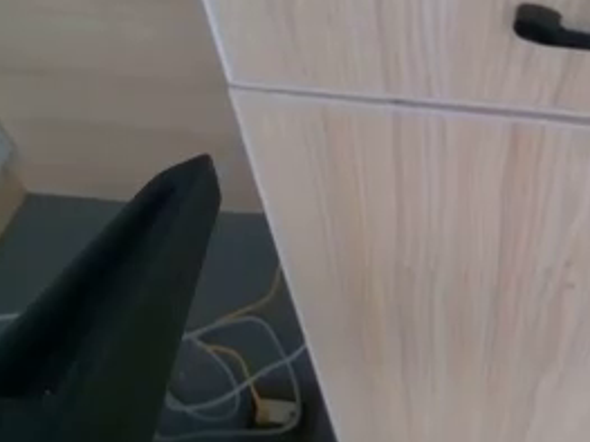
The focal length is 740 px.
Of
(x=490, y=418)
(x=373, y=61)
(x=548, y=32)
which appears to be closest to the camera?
(x=548, y=32)

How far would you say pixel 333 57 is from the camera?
1.326 feet

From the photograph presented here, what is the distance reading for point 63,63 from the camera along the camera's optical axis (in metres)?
1.234

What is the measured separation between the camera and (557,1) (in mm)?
334

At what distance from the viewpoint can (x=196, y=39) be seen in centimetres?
110.8

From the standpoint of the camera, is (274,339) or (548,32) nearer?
(548,32)

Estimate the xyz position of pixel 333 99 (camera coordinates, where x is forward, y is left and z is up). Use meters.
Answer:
(0.435, -0.024, 0.071)

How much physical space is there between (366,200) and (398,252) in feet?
0.216

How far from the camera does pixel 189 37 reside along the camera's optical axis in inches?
43.67

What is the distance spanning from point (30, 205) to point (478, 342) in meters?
1.091

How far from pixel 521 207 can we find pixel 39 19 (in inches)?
35.58

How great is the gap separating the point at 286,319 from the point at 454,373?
611 mm

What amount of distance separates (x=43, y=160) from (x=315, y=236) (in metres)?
1.019

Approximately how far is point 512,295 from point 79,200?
108.4 centimetres

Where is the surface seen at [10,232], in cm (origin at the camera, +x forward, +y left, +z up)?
(147.9, 50.5, -2.0)

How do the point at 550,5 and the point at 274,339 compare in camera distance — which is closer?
the point at 550,5

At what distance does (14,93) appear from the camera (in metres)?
1.326

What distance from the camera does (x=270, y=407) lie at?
119.9 centimetres

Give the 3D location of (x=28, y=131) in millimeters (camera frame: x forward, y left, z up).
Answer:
(1405, 452, 158)

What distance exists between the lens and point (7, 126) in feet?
4.619

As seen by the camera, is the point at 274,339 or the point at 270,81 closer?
the point at 270,81

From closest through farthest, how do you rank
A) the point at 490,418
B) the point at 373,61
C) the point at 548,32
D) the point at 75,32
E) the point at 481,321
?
1. the point at 548,32
2. the point at 373,61
3. the point at 481,321
4. the point at 490,418
5. the point at 75,32

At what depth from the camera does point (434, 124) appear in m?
0.433
